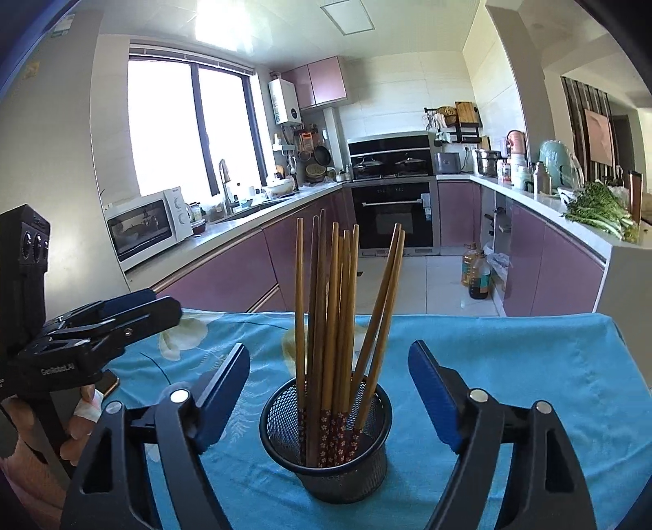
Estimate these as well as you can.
Prompt: Which object has the greater depth, the point at (427, 329) or the point at (221, 283)?
Response: point at (221, 283)

Prompt: I need to know: is the point at (258, 257) over 2300 mm from the camera? Write 1 for yes and 0 for no.
Response: 0

Prompt: Tell me the distance from the viewpoint to the point at (450, 279). Report lengths in millimetres. Leave out the unit.
Response: 1872

Prompt: Measure how far the point at (427, 329) and the point at (221, 283) are from each other. Report lengths in millimetres. Leave out the unit.
Response: 835

Prompt: depth check: the point at (474, 216) vs the point at (319, 274), which is farther
Response: point at (474, 216)

